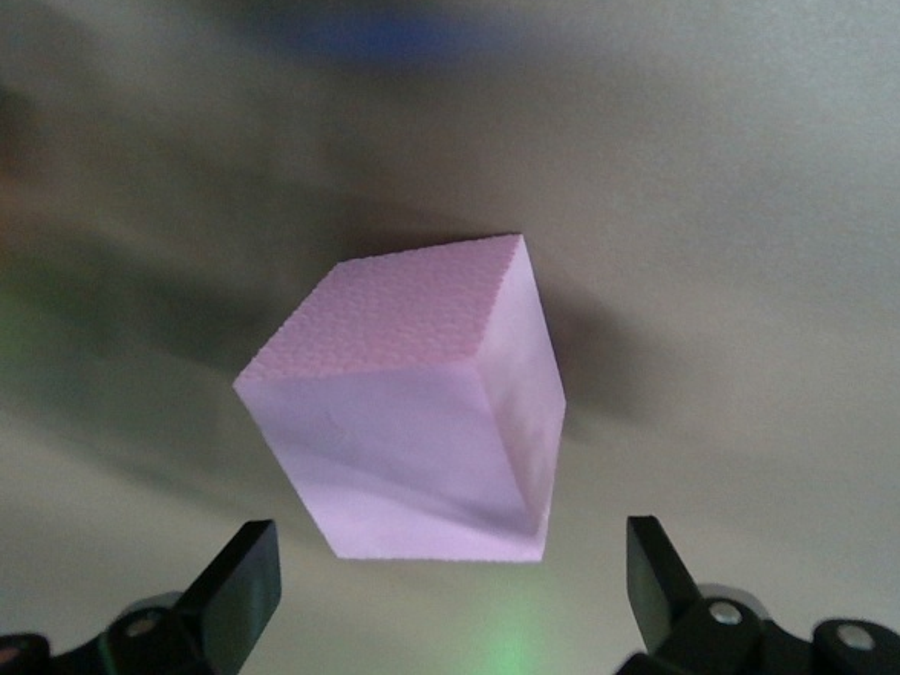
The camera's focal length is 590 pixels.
The lateral and vertical move bringing the gripper in line with the mauve-pink block at pixel (406, 424) is 0.3 in left and 1.6 in up.
